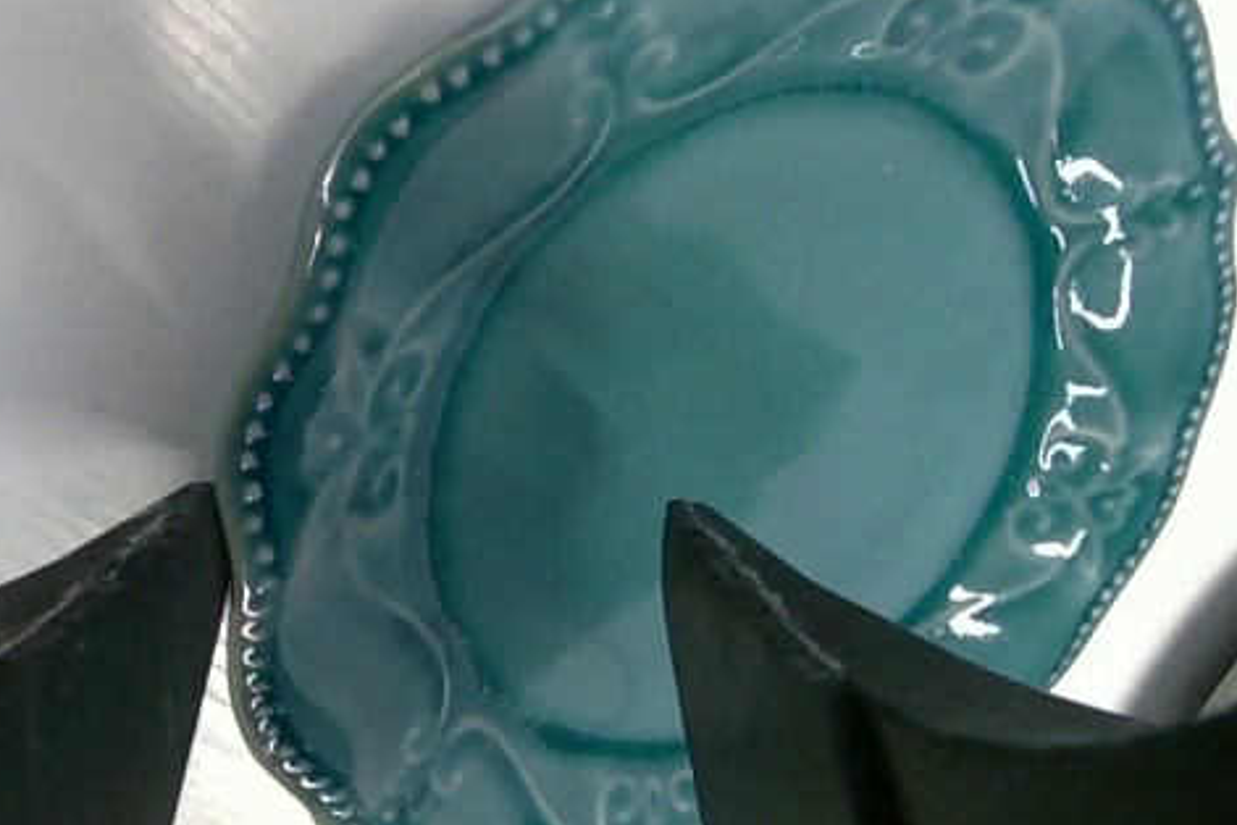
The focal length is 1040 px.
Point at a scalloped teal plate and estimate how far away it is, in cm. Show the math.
Pixel: (807, 219)
Opposite edges: (231, 672), (1206, 47)
Apparent span = sqrt((1206 - 231)^2 + (672 - 47)^2) = 1158 px
Physical span ≈ 19.0 cm
Distance = focal length * physical span / apparent span = 1040 * 19.0 / 1158 = 17.1 cm
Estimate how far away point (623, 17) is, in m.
0.134
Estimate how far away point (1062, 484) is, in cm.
21.7
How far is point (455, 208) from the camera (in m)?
0.139
